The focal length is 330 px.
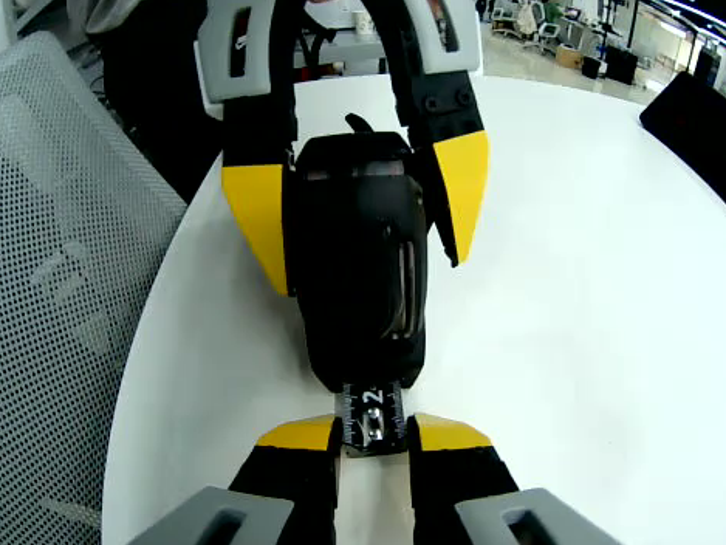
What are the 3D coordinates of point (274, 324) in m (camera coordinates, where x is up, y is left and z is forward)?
(-0.026, 0.044, 0.159)

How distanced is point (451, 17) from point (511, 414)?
15.5cm

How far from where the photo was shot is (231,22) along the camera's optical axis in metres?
0.080

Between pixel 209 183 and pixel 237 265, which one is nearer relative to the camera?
pixel 237 265

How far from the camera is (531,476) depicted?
0.333 feet

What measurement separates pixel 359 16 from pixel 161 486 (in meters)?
1.103

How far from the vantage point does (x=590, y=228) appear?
0.618ft

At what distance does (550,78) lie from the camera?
2.445 meters

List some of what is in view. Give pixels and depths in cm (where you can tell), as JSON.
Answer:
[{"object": "blade", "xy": [370, 414], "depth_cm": 11.6}, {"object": "dark tablet", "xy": [711, 132]}, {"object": "black tape measure", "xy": [355, 271], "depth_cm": 9.6}]

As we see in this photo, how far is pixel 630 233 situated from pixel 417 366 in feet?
0.661

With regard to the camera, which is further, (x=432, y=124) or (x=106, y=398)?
(x=106, y=398)

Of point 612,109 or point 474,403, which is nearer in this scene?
point 474,403

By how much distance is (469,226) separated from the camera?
11.7 centimetres

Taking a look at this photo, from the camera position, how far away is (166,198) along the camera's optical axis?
223 mm

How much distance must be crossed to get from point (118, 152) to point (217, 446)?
0.212 m

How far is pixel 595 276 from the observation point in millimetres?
162

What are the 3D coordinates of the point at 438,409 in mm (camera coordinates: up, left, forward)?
(-57, -31, 126)

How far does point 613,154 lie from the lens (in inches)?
10.17
